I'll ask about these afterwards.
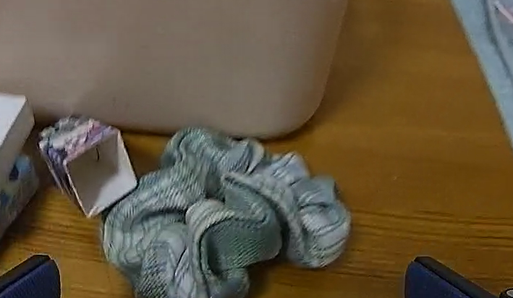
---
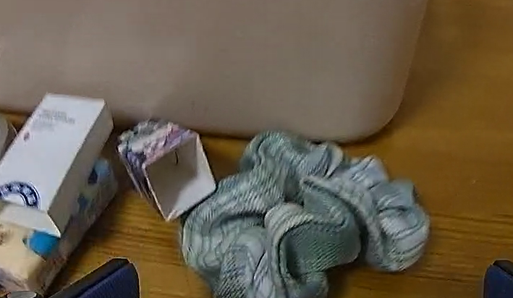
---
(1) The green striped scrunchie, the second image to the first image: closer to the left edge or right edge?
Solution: left edge
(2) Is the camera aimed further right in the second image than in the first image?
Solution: no
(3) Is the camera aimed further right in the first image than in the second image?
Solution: yes
